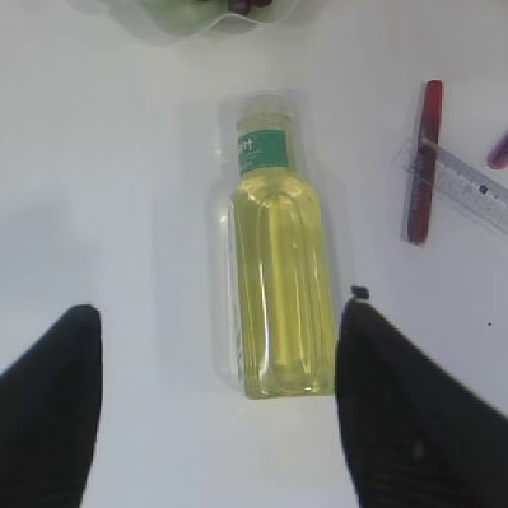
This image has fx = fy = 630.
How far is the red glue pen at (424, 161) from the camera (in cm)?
49.9
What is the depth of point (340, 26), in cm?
51.2
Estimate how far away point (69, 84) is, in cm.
49.5
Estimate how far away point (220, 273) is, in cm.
44.7
